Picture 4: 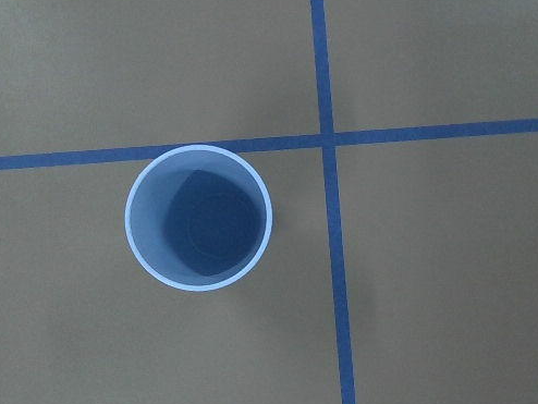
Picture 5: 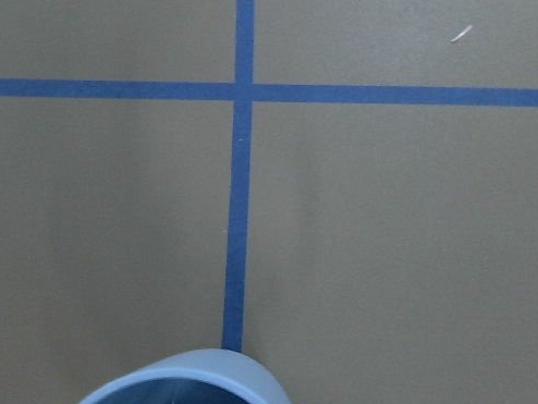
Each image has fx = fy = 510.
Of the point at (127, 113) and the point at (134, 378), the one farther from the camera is the point at (127, 113).
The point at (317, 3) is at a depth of 28.6 cm.
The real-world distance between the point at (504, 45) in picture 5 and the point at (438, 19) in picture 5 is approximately 3.9 cm.
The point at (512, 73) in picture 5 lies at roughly 27.8 cm from the camera.
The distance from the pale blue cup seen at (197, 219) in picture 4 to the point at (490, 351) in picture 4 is 23.3 cm.
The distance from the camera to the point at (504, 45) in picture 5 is 28.1 cm.
